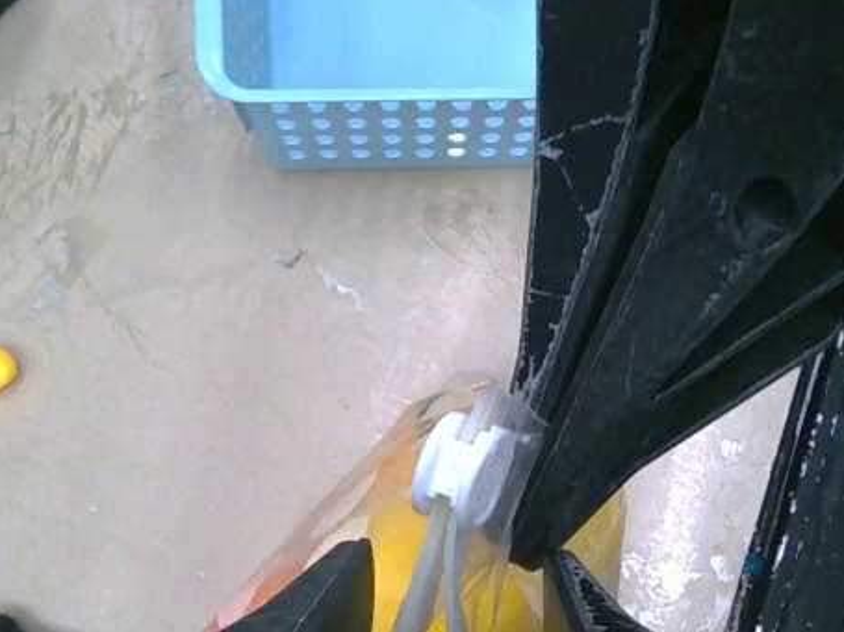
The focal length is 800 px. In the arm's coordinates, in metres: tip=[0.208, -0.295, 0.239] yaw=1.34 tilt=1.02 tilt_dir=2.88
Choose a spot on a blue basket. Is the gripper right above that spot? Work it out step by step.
Blue basket: at (412, 106)
Going straight down, the gripper lands at: (447, 568)
Offset right in the picture ≈ -0.019 m
Offset up in the picture ≈ 0.186 m
Picture right, in the arm's axes = (cos(yaw), sin(yaw)) = (cos(1.34), sin(1.34)) = (0.229, 0.973)
Picture up, in the arm's axes = (-sin(yaw), cos(yaw)) = (-0.973, 0.229)
Move = offset right * picture right + offset up * picture up = -0.019 * (0.229, 0.973) + 0.186 * (-0.973, 0.229) = (-0.185, 0.024) m
Goal = tip + move = (0.208, -0.295) + (-0.185, 0.024) = (0.023, -0.271) m
Distance to move = sqrt((-0.185)^2 + 0.024^2) = 0.187 m
Lined up (within 0.02 m)? 0.187 >= 0.02, so no
